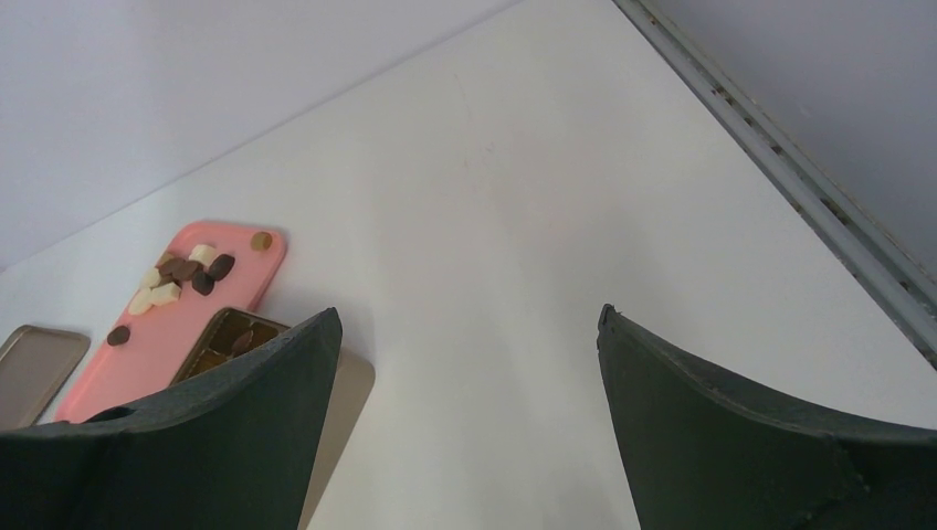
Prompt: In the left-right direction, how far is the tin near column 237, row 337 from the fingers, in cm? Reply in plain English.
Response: Best guess: 24.4 cm left.

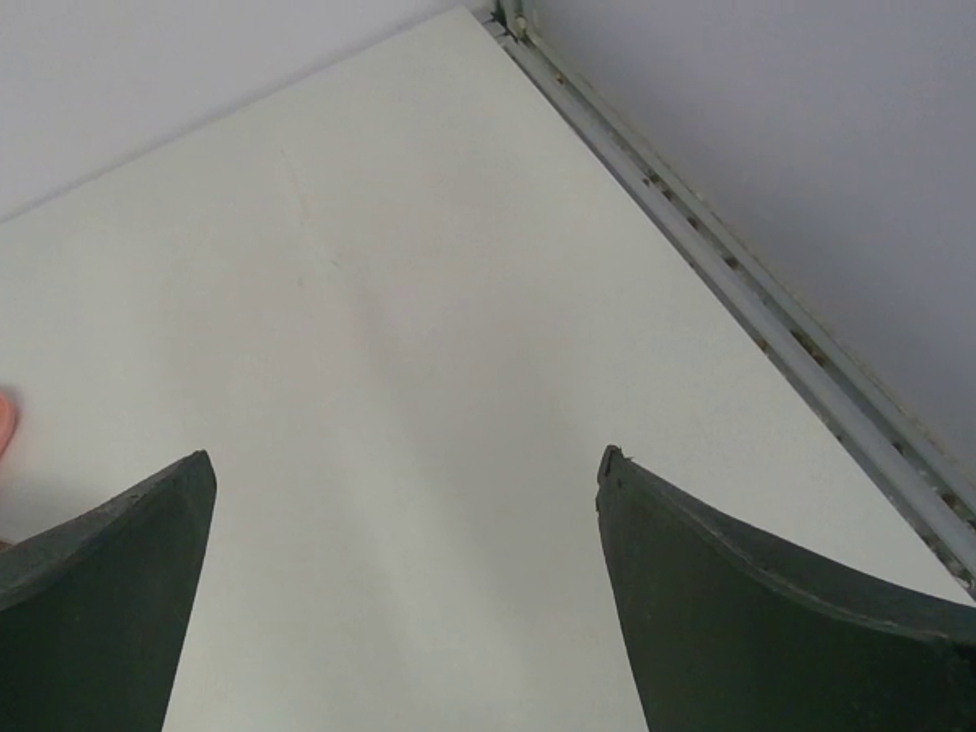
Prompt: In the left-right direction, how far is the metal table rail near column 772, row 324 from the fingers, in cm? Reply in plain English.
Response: Best guess: 24.3 cm right.

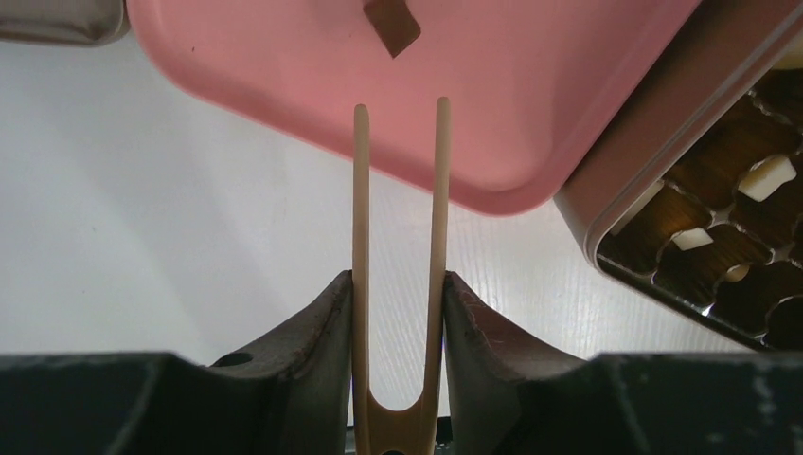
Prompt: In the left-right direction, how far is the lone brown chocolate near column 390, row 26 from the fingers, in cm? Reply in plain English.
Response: Best guess: 0.4 cm left.

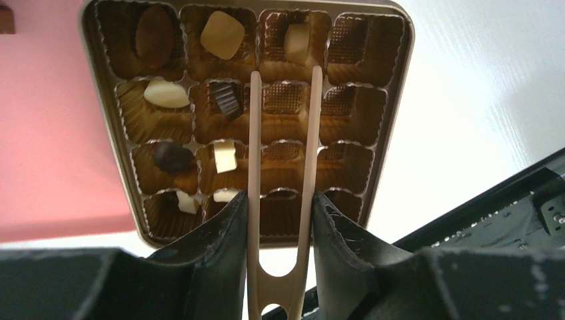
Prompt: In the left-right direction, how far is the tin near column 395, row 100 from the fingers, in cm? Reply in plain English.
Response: Best guess: 7.3 cm right.

